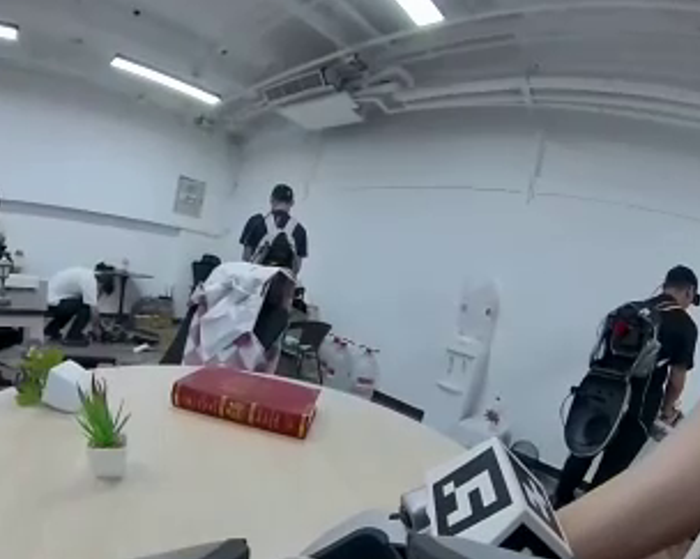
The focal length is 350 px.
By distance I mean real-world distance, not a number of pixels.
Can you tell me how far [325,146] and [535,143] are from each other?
8.211 ft

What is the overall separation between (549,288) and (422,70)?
94.34 inches

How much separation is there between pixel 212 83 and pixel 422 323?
3.779 m

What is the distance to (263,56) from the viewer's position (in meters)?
3.799

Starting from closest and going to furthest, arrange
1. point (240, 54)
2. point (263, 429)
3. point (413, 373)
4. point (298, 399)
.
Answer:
point (263, 429) → point (298, 399) → point (413, 373) → point (240, 54)

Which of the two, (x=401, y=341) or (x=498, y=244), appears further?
(x=401, y=341)

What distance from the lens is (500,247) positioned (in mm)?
2913

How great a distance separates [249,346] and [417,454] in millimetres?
725

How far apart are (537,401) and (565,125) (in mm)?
2330

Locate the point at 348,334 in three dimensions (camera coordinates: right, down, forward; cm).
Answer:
(-0.9, 58.8, 370.6)

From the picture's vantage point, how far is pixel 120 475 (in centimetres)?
34.6

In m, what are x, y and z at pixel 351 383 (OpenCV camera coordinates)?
(0.018, 1.008, 3.291)

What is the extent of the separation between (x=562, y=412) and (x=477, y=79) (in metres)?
2.887

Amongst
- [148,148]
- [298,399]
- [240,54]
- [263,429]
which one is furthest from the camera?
[148,148]

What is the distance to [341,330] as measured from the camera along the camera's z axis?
3.781 meters

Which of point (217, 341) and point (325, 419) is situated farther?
point (217, 341)

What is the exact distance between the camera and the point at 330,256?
4.079 m

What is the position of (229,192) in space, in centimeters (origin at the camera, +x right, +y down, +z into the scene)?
(-195.2, -149.3, 562.8)

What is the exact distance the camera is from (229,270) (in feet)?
4.623

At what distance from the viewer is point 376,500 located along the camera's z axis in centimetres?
43.7

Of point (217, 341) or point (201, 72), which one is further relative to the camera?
point (201, 72)

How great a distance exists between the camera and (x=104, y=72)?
3.673 m

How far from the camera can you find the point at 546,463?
2.263 metres
